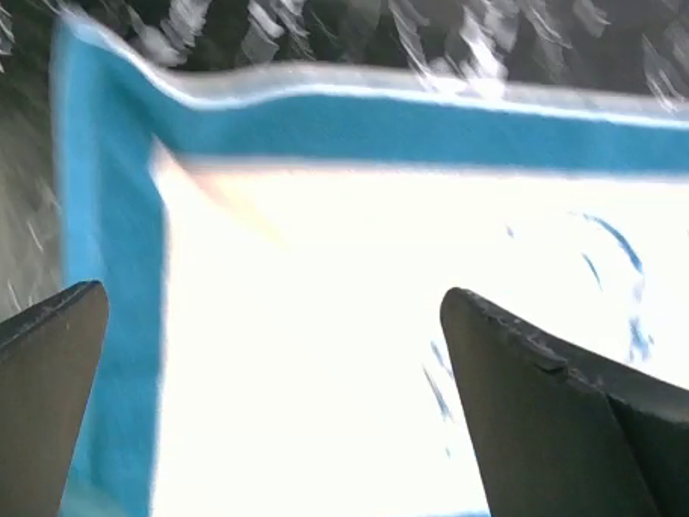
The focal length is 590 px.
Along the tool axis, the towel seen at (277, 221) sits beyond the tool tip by 13.7 centimeters.
